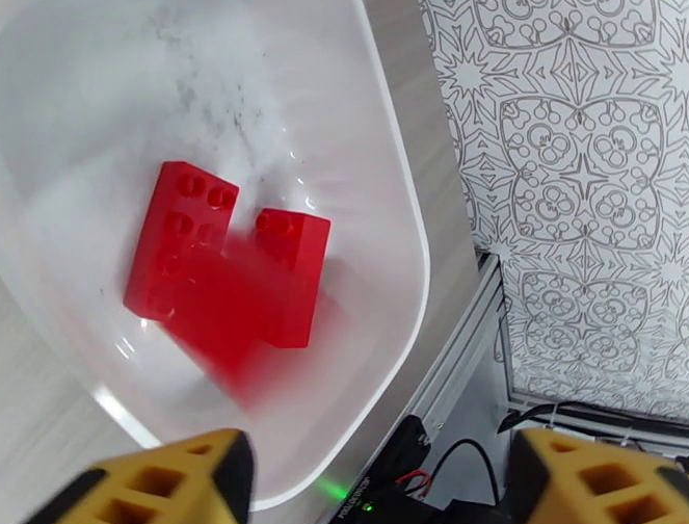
Range to the surface at (565, 175)?
a) 62.1 centimeters
b) 37.5 centimeters
c) 22.6 centimeters
d) 102.8 centimeters
b
Which has the lower depth value, the blurred red brick at (260, 321) or the white bin at (94, 46)?
a) the white bin
b) the blurred red brick
a
Distance from camera: which is greater, the surface at (594, 373) or the surface at (572, 60)?
a) the surface at (572, 60)
b) the surface at (594, 373)
b
Estimate, in the real 3D scene, the distance from the blurred red brick at (260, 321) to the white bin at (94, 46).
a) 14.4 centimeters
b) 31.6 centimeters
c) 69.1 centimeters
d) 6.6 centimeters
a
Tell me how far it is between the surface at (63, 142) and the surface at (168, 217).
a) 9.4 centimeters
b) 1.8 centimeters
c) 3.1 centimeters
d) 5.4 centimeters
d
Which of these two is further from the camera: the surface at (472, 192), the surface at (63, 142)?
a) the surface at (63, 142)
b) the surface at (472, 192)
b
